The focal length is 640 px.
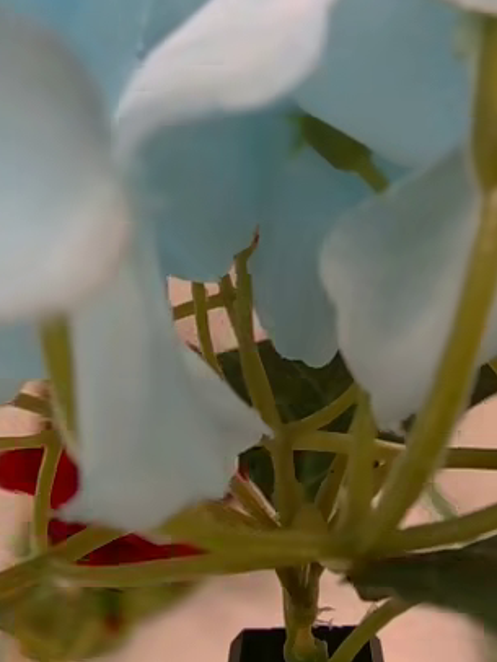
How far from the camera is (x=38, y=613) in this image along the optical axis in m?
0.24

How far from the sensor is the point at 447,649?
212mm

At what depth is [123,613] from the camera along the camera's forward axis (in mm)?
249

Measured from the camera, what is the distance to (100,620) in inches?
9.41

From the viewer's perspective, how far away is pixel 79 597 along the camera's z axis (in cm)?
24.0

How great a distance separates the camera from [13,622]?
0.23 meters

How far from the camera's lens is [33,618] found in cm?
23.6

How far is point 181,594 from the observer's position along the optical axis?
0.799ft

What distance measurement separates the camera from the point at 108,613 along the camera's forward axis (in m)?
0.24
